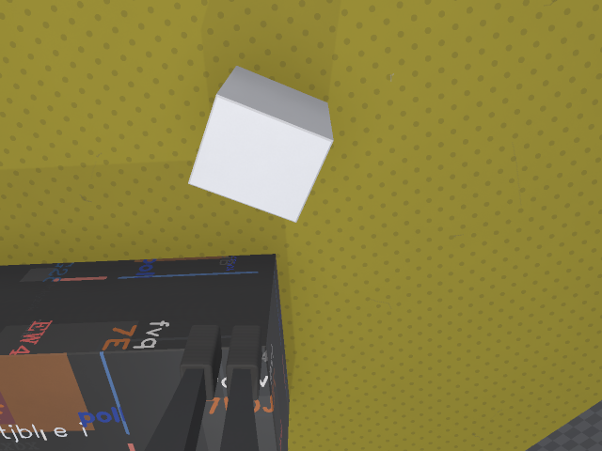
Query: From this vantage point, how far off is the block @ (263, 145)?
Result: 224 mm
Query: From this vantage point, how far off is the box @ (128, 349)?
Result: 258 mm
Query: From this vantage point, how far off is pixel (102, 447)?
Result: 293 mm
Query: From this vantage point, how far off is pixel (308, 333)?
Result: 370 mm
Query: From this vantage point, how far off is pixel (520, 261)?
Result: 338 mm
